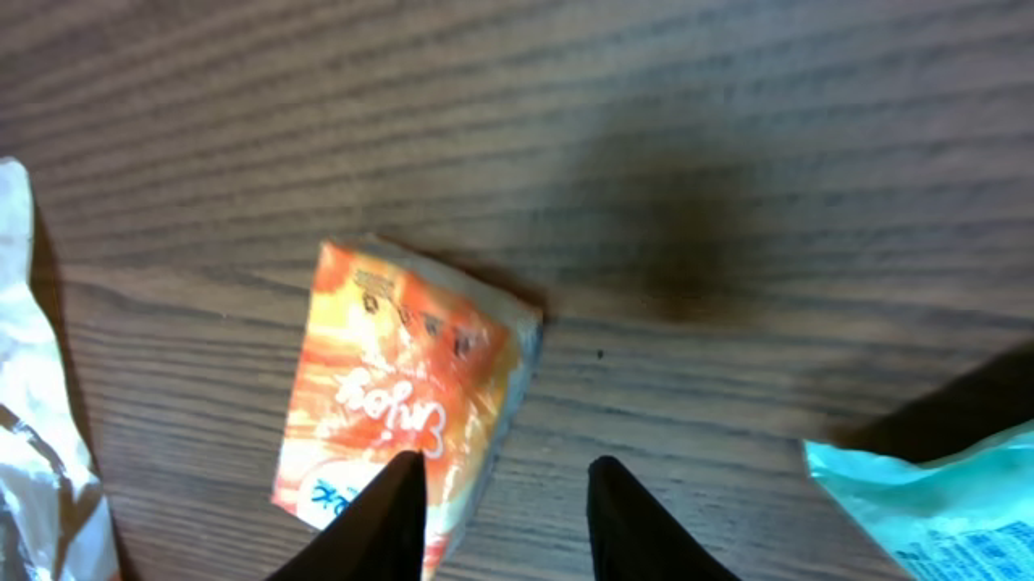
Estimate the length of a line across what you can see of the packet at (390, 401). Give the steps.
True span ≈ 5.3 cm
Edge pixels: (299, 363), (498, 447)
Span in pixels = √((498 − 299)² + (447 − 363)²) = 216 px
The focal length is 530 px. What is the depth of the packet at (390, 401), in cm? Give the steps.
Distance = focal length × true span / span in pixels = 530 × 5.3 / 216 = 13.0 cm
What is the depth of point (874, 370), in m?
0.116
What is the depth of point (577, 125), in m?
0.123
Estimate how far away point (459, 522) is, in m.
0.130
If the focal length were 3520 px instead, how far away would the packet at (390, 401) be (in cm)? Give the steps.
Distance = focal length × true span / span in pixels = 3520 × 5.3 / 216 = 86.4 cm
